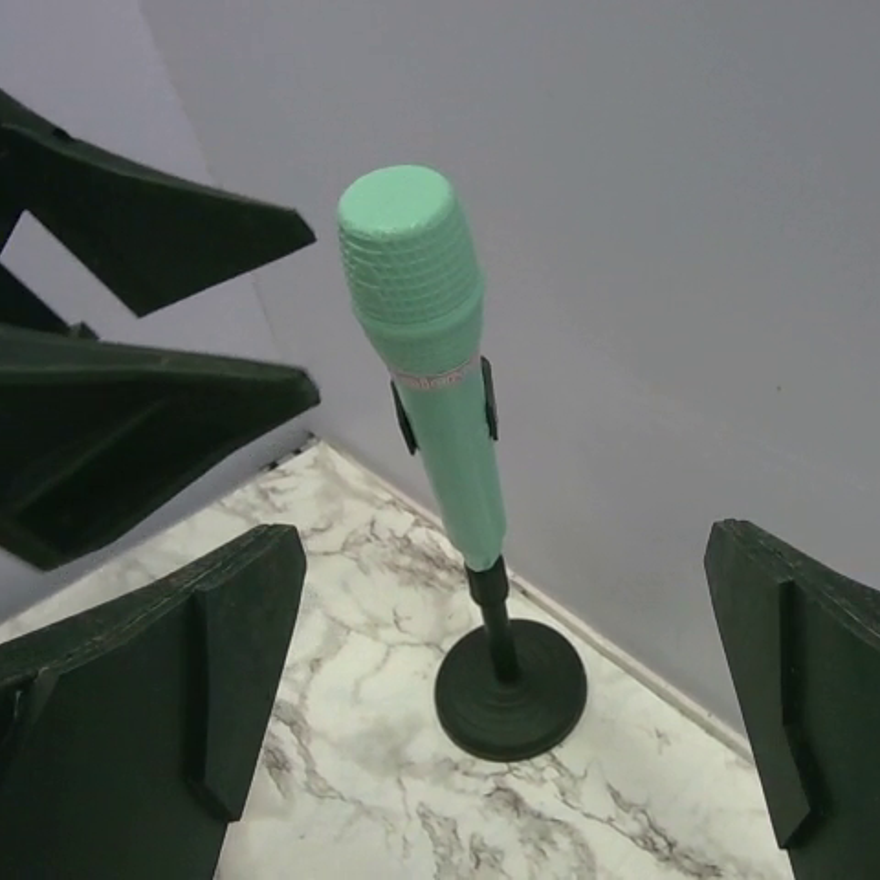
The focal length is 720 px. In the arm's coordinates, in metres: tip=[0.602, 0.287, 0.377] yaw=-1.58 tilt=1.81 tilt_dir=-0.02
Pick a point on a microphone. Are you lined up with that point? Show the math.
Microphone: at (422, 330)
Spot straight below the gripper: below the picture
Gap right in the picture ≈ -0.029 m
Gap up in the picture ≈ 0.101 m
Picture right, in the arm's axes = (cos(yaw), sin(yaw)) = (cos(-1.58), sin(-1.58)) = (-0.009, -1.000)
Picture up, in the arm's axes = (-sin(yaw), cos(yaw)) = (1.000, -0.009)
Move = gap right · picture right + gap up · picture up = -0.029 · (-0.009, -1.000) + 0.101 · (1.000, -0.009) = (0.101, 0.028) m
New position = tip + move = (0.602, 0.287) + (0.101, 0.028) = (0.703, 0.315) m
Distance to move = √(0.101² + 0.028²) = 0.105 m
Lined up (within 0.02 m)? 0.105 ≥ 0.02, so no
